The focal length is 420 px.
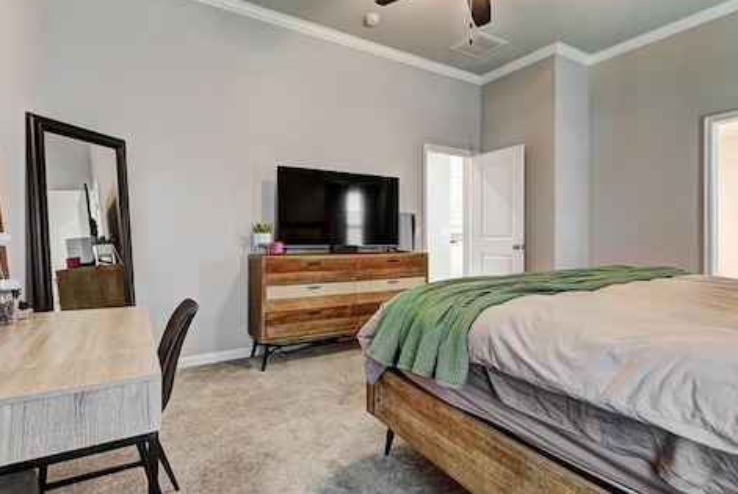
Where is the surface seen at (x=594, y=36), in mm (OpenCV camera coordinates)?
(2223, -2058, 3893)

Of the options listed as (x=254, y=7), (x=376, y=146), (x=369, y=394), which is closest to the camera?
(x=369, y=394)

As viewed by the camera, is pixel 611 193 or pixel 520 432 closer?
pixel 520 432

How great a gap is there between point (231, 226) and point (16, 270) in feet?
4.86

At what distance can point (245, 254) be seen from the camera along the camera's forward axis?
12.2 ft

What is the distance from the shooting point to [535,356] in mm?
1174

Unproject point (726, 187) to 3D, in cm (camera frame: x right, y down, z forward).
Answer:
(499, -83, 541)

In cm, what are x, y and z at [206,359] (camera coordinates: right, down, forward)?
(-132, 93, 355)

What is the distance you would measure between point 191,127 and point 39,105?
931 mm

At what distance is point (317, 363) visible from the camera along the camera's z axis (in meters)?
3.48

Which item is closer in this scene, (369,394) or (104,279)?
(369,394)

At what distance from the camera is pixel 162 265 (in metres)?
3.39

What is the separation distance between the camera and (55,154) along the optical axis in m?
2.79

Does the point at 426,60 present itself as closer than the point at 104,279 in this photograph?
No

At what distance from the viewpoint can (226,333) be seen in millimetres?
3652

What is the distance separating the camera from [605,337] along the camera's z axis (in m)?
1.06

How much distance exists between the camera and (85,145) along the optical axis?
295 centimetres

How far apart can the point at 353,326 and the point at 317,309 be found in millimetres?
380

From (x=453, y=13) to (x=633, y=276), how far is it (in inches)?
108

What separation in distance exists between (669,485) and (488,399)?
57 centimetres

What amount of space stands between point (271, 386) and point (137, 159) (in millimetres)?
1985

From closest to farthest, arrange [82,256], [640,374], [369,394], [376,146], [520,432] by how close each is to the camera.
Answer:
[640,374], [520,432], [369,394], [82,256], [376,146]

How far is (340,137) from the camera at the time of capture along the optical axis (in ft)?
13.5
